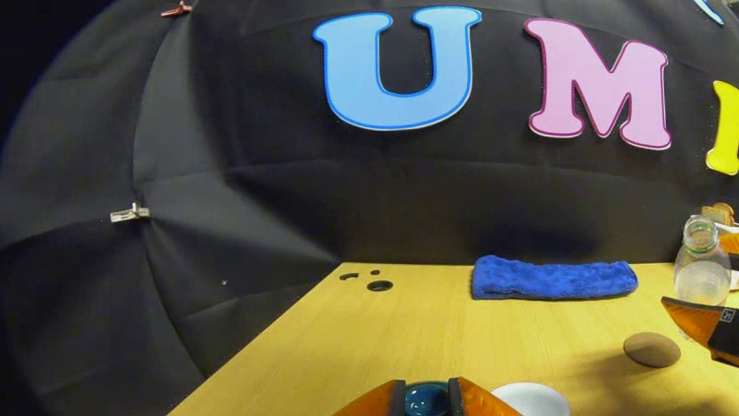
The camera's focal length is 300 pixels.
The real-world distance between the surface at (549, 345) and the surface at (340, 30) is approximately 74 cm.
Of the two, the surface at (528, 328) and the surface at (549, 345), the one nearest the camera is the surface at (549, 345).
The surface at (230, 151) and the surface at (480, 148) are 57 cm apart.
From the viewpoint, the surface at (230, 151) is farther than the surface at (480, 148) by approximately 13 cm.
